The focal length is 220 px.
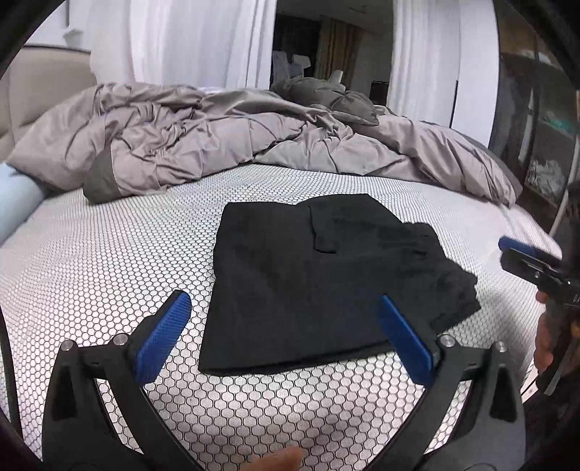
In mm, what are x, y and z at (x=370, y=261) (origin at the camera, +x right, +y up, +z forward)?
(107, -36, 255)

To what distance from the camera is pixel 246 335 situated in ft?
0.581

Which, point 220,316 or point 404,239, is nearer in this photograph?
point 220,316

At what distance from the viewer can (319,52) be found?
10.014 ft

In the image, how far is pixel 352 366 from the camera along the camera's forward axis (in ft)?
0.543

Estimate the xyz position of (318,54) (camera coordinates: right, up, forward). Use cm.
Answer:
(65.4, 319.2, 307.4)

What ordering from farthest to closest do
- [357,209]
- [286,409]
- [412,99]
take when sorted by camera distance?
[412,99] → [357,209] → [286,409]

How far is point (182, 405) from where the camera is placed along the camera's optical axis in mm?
121

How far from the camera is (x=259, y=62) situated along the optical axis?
4.748ft

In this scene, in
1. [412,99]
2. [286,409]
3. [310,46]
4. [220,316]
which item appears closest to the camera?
[286,409]

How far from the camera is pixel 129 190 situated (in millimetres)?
414

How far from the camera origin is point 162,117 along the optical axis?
57.4 centimetres

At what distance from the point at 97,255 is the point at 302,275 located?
0.985ft

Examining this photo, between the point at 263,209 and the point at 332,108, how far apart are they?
606 millimetres

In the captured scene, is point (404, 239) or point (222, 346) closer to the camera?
point (222, 346)

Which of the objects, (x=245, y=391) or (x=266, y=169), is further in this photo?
(x=266, y=169)

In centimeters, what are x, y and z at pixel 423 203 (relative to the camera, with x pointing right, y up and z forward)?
(37.9, 7.5, 50.9)

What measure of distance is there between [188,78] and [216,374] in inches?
78.92

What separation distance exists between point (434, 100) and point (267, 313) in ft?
9.516

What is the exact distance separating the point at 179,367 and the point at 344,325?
15.1cm

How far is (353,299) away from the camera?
0.207 m

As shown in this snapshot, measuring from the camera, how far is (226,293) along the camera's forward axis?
0.688 ft

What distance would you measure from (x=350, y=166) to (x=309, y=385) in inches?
24.61
